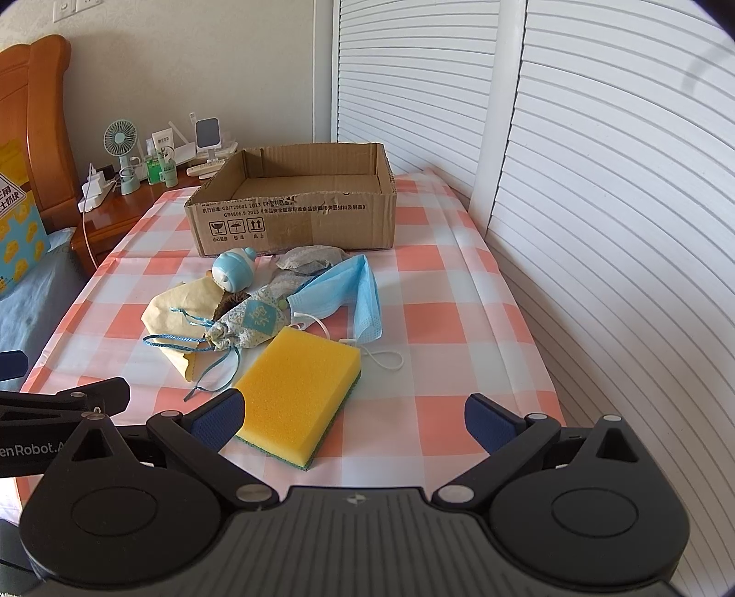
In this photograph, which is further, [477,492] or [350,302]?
[350,302]

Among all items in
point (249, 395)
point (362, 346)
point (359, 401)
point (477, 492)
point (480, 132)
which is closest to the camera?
point (477, 492)

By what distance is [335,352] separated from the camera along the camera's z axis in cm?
25.5

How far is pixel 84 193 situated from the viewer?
652 millimetres

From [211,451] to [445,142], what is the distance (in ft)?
2.13

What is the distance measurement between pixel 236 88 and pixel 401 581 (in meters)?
1.16

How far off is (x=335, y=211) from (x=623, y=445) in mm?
348

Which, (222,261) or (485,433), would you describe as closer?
(485,433)

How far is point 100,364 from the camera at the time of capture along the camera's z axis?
275 millimetres

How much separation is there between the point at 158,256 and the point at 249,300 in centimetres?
21.8

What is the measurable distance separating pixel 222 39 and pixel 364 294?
39.29 inches

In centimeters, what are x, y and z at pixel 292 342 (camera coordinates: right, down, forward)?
(-5.0, 2.2, 26.3)

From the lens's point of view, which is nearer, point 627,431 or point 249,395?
point 627,431

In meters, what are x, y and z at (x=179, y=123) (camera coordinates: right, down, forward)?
(-0.555, -0.592, 0.842)

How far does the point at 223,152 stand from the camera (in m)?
0.82

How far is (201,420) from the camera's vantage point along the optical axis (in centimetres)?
10.2

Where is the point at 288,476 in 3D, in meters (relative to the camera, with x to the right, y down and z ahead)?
(-0.046, 0.109, 0.209)

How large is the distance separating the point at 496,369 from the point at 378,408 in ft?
0.36

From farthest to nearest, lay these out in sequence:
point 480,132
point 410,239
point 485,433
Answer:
1. point 480,132
2. point 410,239
3. point 485,433

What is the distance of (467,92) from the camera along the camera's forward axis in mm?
472

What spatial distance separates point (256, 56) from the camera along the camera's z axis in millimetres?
802

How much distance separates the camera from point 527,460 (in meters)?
0.07

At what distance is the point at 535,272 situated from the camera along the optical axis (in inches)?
17.09
